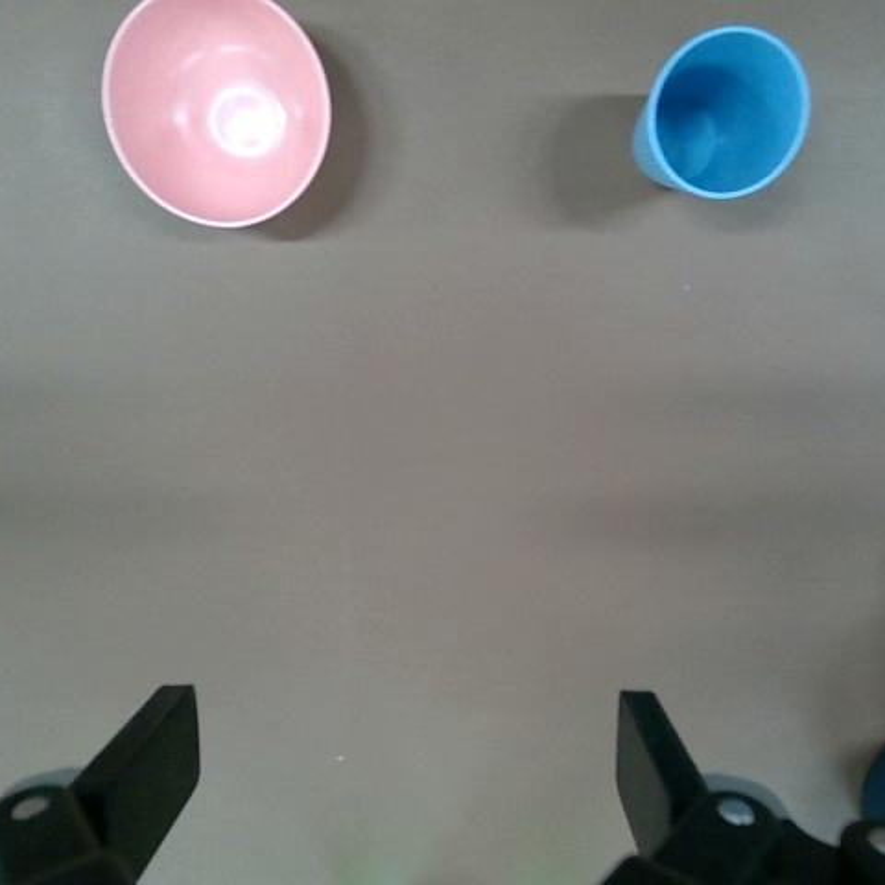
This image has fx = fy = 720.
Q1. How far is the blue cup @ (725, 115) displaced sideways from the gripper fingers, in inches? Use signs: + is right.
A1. +7.1

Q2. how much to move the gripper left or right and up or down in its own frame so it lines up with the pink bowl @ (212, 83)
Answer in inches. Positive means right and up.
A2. (-5.7, +10.1)

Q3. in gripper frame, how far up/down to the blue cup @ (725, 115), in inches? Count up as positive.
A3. +9.2

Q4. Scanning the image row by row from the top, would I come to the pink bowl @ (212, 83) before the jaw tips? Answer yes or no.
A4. yes

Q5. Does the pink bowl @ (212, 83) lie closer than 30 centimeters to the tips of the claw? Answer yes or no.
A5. no

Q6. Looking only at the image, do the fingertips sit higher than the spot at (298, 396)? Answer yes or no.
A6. no

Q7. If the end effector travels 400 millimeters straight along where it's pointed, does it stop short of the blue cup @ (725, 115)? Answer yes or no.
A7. no

